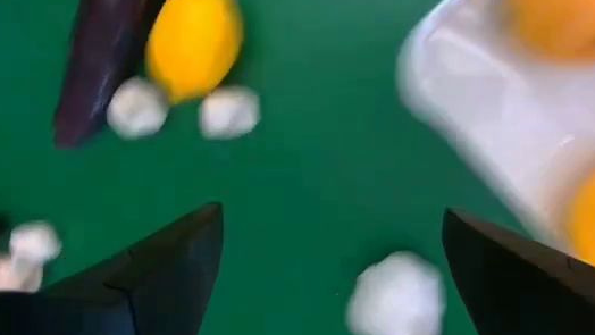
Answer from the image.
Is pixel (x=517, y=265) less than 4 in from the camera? yes
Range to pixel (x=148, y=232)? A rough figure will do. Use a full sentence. The camera depth at pixel (x=148, y=232) is 12 in.
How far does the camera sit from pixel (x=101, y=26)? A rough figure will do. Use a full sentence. From the lens, pixel (x=101, y=26) is about 9 in away.
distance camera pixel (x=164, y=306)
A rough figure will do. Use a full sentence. From where the picture was taken, pixel (x=164, y=306) is about 3 in away.
